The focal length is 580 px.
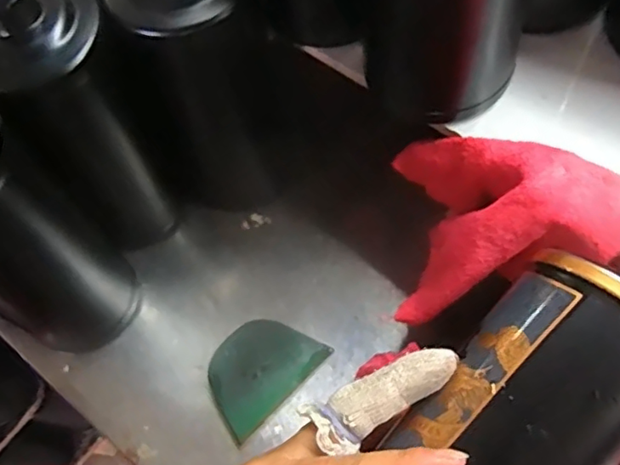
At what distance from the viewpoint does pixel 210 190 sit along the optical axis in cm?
44.0

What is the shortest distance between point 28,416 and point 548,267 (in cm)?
67.4

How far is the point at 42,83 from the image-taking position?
29.4 centimetres

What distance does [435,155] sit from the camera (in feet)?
1.066

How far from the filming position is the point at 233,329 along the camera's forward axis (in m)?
0.394

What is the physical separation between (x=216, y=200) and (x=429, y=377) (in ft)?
0.834

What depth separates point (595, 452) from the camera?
0.223 metres

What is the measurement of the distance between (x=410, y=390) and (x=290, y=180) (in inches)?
9.51

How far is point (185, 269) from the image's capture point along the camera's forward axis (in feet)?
1.379

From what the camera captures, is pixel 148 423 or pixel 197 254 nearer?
pixel 148 423

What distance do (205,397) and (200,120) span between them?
0.631 ft

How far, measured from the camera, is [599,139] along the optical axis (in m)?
0.308

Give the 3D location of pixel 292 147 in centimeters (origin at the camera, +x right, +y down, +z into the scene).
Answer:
(-1.3, -6.0, 43.9)

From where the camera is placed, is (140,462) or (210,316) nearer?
(140,462)

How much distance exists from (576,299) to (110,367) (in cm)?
29.9

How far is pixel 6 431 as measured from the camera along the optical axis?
68.2 cm

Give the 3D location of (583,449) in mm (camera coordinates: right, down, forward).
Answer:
(110, 88, 224)

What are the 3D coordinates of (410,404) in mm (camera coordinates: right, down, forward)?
(42, 73, 237)

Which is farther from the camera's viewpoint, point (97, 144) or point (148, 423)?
point (97, 144)

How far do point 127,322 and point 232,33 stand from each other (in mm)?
206

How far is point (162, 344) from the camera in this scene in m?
0.392
